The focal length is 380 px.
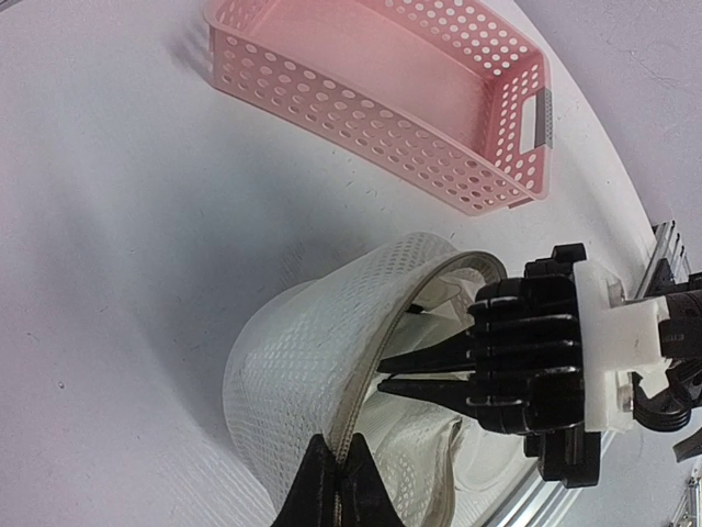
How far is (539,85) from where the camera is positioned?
1.046 feet

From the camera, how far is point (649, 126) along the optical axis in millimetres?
451

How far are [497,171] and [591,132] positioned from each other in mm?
383

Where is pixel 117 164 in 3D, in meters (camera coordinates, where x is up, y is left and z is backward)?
(0.070, 0.168, -0.241)

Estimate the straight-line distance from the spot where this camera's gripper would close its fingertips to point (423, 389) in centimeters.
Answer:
7.5

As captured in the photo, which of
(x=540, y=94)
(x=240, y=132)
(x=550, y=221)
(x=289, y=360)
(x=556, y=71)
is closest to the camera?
(x=289, y=360)

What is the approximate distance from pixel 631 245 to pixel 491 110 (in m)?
0.33

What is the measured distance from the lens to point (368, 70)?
0.34 m

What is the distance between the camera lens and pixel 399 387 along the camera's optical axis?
0.17 meters

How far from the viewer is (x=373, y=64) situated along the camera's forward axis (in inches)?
13.38

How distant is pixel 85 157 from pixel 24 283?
0.343ft

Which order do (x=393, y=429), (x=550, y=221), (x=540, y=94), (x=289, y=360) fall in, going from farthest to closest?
(x=550, y=221), (x=540, y=94), (x=393, y=429), (x=289, y=360)

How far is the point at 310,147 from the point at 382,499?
0.901 ft

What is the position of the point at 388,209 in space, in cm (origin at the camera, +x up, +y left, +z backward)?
(4.1, -3.9, -31.2)

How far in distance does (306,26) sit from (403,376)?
1.068 ft

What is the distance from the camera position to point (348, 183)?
0.995 feet

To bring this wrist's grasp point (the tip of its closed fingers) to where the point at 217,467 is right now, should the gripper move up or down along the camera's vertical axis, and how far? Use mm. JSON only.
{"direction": "down", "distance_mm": 94}

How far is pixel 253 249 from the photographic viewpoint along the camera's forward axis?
0.872ft

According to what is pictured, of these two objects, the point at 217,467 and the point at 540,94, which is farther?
the point at 540,94

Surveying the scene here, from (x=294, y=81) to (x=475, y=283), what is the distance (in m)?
0.18

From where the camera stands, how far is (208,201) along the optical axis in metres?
0.26

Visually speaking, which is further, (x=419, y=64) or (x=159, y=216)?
(x=419, y=64)

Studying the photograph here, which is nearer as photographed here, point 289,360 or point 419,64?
point 289,360

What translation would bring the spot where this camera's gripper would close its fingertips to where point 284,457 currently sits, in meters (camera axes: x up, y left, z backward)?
(-0.011, 0.017, -0.014)

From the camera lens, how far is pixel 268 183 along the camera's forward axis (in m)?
0.28

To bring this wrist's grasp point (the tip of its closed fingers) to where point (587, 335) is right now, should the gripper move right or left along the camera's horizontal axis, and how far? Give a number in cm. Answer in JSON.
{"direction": "right", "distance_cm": 4.5}

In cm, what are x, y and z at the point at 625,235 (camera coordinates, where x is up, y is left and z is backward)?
(3.4, -43.4, -45.9)
